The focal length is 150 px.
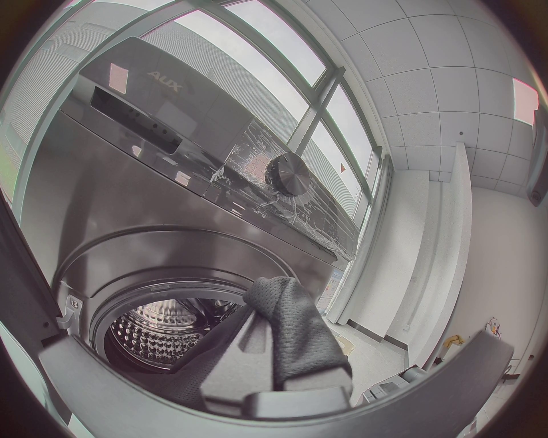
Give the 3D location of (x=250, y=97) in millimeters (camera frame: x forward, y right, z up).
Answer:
(877, -165, 875)

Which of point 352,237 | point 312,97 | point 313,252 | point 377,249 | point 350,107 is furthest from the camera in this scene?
point 377,249

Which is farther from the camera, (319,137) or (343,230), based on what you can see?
(319,137)

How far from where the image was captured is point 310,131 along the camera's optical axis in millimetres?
1073

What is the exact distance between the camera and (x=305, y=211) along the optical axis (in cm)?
22.4

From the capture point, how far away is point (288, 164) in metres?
0.184

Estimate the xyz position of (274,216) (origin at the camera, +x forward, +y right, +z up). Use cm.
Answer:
(19.7, 0.2, 0.3)

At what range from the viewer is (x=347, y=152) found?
1.547 meters

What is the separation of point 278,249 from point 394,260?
7.589 ft

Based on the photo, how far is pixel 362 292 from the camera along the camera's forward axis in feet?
5.933

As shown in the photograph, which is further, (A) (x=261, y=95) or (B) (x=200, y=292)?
(A) (x=261, y=95)

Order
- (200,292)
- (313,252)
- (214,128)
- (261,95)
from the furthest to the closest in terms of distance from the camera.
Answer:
(261,95)
(313,252)
(200,292)
(214,128)

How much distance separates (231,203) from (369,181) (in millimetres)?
2461

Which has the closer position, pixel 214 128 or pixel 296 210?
pixel 214 128

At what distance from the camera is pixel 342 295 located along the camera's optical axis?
1775 millimetres

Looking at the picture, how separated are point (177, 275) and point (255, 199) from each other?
0.431 feet

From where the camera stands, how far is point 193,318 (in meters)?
0.439

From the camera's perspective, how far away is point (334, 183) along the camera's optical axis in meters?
1.558

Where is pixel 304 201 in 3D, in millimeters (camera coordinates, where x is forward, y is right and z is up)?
(221, 47, 27)

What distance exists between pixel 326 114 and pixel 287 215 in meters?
1.566

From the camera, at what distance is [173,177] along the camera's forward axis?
4.92 inches

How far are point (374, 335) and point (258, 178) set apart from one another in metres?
2.560

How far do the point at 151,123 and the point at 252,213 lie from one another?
0.147 m
